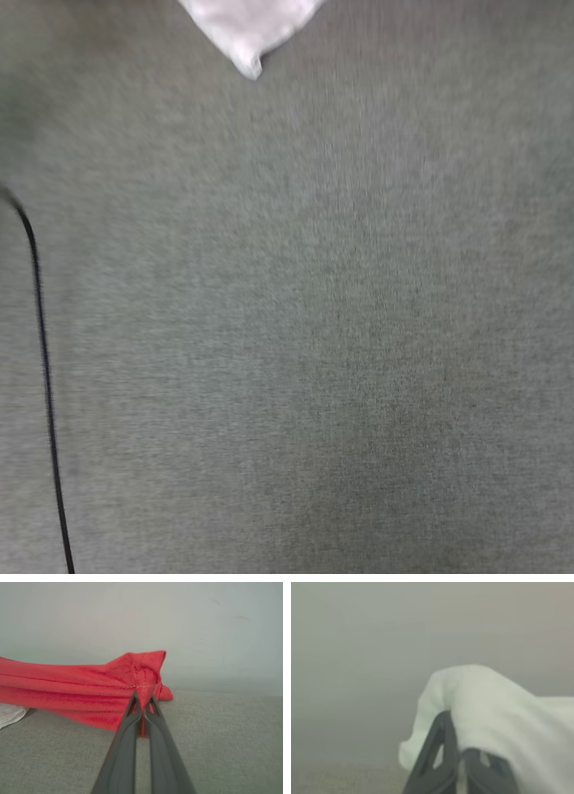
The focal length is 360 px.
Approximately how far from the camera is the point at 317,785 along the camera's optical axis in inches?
9.10

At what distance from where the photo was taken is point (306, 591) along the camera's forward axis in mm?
345

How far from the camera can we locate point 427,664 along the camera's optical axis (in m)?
0.371

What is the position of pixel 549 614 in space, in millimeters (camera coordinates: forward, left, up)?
(321, -109, 69)

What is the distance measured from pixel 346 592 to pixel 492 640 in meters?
0.144

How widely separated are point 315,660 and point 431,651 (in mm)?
123

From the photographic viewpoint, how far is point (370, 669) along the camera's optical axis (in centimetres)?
38.6

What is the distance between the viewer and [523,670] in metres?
0.359

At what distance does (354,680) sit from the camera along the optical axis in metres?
0.395

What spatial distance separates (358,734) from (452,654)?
157mm

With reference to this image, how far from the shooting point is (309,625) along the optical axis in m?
0.364

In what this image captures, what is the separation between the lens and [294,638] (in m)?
0.374

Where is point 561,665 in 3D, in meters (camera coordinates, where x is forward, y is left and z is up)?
(0.350, -0.131, 0.024)

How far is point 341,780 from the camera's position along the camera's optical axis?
0.237m

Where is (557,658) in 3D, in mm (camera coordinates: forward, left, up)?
(346, -126, 30)
